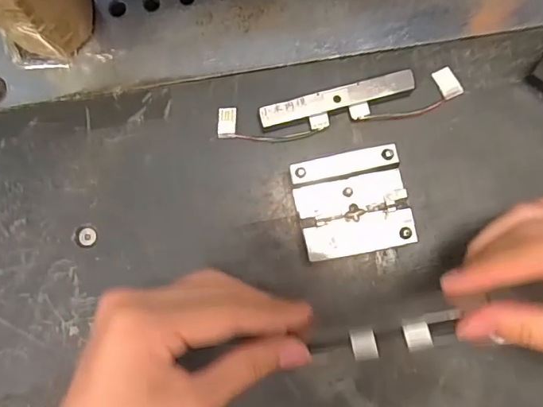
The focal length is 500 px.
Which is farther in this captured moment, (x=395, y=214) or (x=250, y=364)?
(x=395, y=214)

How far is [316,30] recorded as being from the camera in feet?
1.10

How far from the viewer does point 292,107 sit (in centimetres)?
31.5

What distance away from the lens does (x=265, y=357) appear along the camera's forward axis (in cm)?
24.1

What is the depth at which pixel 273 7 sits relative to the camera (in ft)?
1.11

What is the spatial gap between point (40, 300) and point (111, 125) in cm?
12.6

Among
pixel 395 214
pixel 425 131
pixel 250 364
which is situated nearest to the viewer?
pixel 250 364

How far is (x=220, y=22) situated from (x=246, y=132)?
80mm

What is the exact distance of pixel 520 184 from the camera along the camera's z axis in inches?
12.53

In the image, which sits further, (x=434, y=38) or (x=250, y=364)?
(x=434, y=38)

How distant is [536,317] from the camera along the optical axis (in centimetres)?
22.9

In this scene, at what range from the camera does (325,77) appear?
330 millimetres

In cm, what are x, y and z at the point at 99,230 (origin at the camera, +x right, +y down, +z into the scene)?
(-11.5, 1.8, 32.7)

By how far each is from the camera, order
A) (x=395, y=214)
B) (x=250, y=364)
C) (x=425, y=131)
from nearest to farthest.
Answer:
(x=250, y=364) → (x=395, y=214) → (x=425, y=131)

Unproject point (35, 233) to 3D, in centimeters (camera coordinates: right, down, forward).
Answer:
(-15.9, 2.0, 32.9)

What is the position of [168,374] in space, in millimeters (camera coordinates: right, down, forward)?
(-45, 74, 213)

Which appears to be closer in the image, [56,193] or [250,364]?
[250,364]

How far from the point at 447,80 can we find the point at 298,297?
0.549ft

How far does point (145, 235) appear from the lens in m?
0.33

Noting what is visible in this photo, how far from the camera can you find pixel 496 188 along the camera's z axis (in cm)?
31.9

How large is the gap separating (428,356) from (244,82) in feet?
0.69

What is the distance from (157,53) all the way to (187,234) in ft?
0.41

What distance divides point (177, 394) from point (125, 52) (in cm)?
23.3
